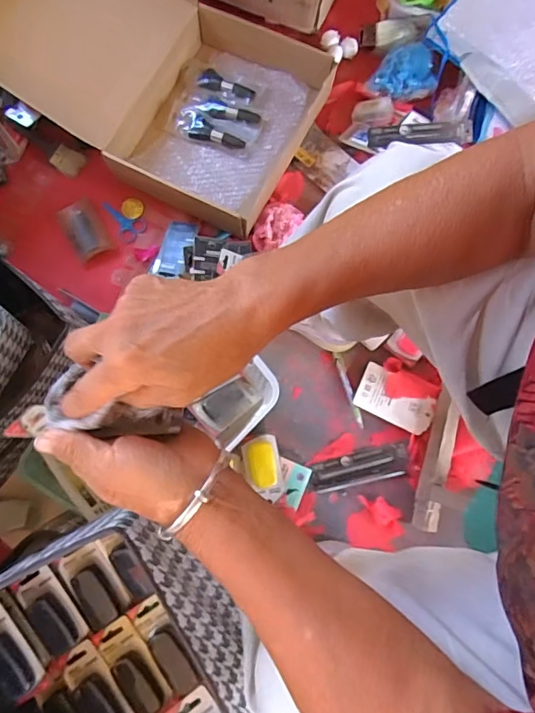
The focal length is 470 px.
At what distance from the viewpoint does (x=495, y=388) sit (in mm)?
399

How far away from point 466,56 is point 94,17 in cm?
62.7

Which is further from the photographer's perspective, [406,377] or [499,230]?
[406,377]

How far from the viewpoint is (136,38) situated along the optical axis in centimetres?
77.5

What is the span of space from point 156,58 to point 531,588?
0.91 meters

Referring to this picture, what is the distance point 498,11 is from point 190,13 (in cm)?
51.1

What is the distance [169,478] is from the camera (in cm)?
27.2

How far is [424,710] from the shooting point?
0.832ft

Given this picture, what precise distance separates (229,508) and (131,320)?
12.3 cm

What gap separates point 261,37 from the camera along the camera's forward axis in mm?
756

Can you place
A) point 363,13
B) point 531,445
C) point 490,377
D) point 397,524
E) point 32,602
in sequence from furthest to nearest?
point 363,13 → point 397,524 → point 32,602 → point 490,377 → point 531,445

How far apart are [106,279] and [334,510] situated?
0.53 m

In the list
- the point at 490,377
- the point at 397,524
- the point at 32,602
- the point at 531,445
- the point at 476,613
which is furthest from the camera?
the point at 397,524

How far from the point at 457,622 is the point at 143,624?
353 mm

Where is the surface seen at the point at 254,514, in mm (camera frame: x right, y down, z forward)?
(-10, 93, 288)

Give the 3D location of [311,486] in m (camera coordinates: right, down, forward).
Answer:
(0.062, 0.198, 0.759)

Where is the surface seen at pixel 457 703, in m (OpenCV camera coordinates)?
(0.094, 0.176, 0.264)

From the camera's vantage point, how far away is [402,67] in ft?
2.68

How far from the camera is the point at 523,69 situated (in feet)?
2.61

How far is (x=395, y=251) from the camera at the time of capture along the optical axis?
276mm

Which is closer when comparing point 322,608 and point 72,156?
point 322,608

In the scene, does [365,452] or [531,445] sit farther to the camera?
[365,452]

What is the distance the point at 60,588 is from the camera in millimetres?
538
